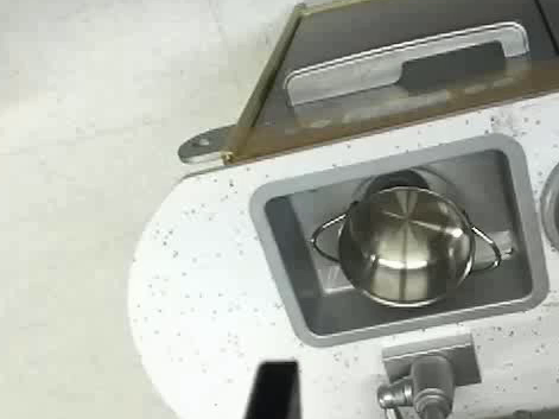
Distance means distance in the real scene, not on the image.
Estimate the distance that separates pixel column 539, row 410 and pixel column 340, row 16.
~63.2 centimetres
Which of the two, pixel column 497, row 74 or pixel column 106, row 379, is further from the camera?
Pixel column 106, row 379
What's the camera depth reading for pixel column 539, row 410?
~86.9 centimetres
how far is it pixel column 213, row 379 to pixel column 194, row 322
~7.2 centimetres
What is the true 3D distance from pixel column 106, row 379 to pixel column 497, row 74?
~114.7 centimetres
Tell me the distance from the viewpoint to pixel column 340, row 391.
~90.7 centimetres
